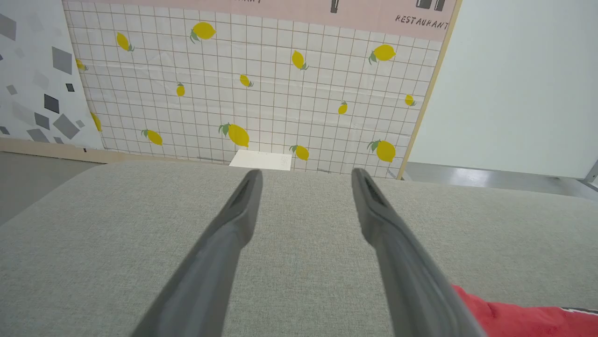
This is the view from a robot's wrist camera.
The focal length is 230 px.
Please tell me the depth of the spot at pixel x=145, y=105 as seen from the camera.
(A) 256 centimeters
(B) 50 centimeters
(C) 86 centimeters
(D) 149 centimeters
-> C
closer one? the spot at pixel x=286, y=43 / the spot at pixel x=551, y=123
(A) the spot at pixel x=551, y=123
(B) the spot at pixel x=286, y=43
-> B
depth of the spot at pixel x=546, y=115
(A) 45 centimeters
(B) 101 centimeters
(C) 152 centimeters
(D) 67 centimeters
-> B
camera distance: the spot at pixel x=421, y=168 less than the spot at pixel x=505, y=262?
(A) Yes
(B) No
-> B
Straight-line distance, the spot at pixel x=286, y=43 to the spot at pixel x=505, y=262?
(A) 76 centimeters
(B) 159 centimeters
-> A
